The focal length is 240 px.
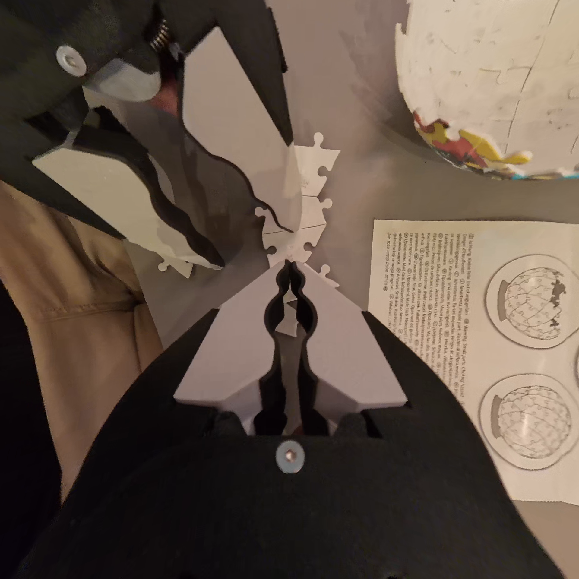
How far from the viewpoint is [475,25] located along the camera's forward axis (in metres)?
0.130

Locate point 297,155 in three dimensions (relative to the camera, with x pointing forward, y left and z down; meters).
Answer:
(0.157, -0.005, -0.087)

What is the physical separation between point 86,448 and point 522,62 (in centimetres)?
36.3

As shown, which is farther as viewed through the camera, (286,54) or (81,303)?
(81,303)

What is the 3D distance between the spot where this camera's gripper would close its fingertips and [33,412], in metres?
0.197

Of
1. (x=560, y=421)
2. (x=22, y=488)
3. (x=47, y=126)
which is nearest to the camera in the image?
(x=47, y=126)

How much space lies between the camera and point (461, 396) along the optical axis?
13.9 centimetres

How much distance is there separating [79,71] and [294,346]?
0.471ft

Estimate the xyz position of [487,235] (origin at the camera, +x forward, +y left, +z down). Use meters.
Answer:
(0.139, -0.113, -0.031)

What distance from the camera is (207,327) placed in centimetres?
8.7

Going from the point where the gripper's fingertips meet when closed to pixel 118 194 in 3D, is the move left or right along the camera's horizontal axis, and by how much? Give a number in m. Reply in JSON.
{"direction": "left", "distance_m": 0.069}

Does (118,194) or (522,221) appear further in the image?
(522,221)

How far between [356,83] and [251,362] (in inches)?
7.06

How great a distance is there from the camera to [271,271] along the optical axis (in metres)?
0.121

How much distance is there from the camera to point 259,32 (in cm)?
7.0

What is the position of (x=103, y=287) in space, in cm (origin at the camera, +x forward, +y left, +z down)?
(21.7, 16.6, -0.1)

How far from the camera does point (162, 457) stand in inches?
1.94

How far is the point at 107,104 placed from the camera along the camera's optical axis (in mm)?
177

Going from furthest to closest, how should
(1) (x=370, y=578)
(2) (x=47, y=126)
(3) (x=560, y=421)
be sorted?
(3) (x=560, y=421) → (2) (x=47, y=126) → (1) (x=370, y=578)

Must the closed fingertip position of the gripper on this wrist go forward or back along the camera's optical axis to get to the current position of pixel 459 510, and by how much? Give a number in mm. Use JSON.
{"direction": "back", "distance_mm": 110}

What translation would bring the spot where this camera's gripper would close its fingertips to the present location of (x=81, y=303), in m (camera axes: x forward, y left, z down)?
(0.046, 0.170, 0.026)

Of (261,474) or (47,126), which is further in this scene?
(47,126)

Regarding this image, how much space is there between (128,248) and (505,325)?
0.245 metres

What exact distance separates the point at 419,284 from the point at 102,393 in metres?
0.237

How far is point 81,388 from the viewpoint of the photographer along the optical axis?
179 mm

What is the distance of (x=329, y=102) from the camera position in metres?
0.155

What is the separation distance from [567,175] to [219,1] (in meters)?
0.122
